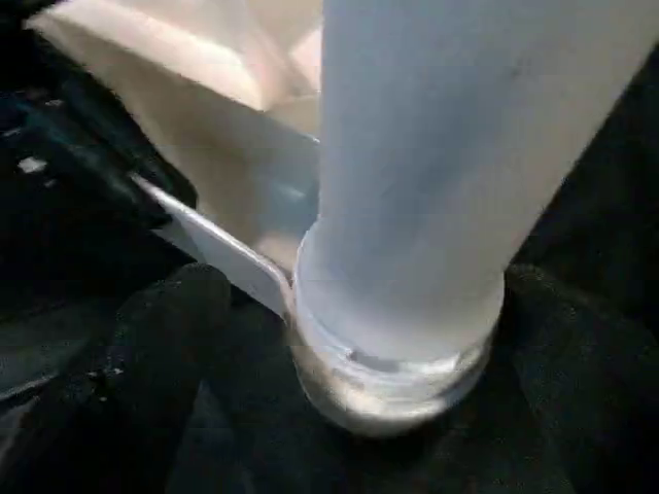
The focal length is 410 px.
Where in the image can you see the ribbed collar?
(390, 376)

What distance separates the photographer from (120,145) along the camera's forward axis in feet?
0.54

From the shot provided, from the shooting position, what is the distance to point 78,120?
0.522ft
